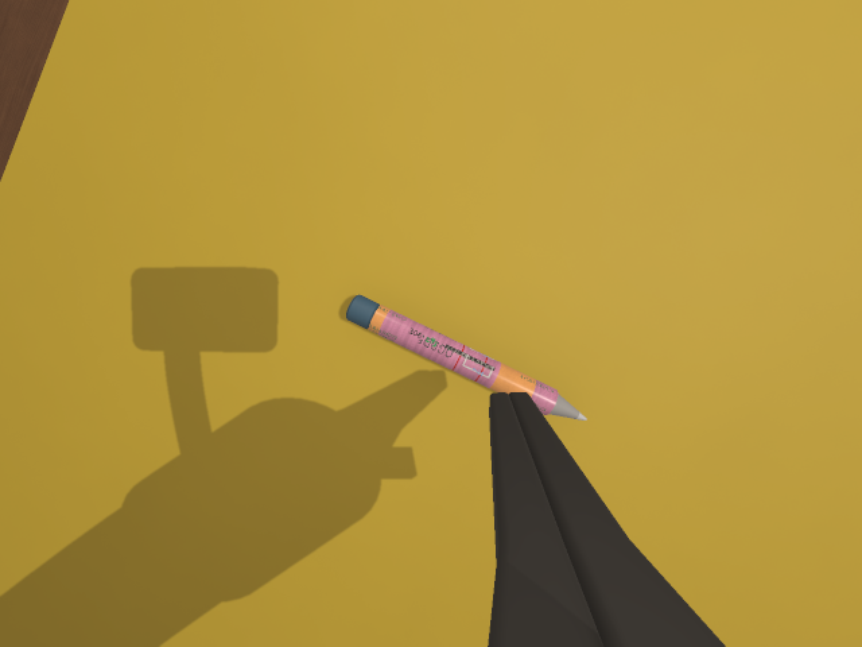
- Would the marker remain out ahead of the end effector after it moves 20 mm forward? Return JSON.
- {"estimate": true}
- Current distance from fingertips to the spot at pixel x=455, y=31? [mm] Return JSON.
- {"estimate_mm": 154}
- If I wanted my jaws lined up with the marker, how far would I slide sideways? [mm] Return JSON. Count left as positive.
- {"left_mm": 15}
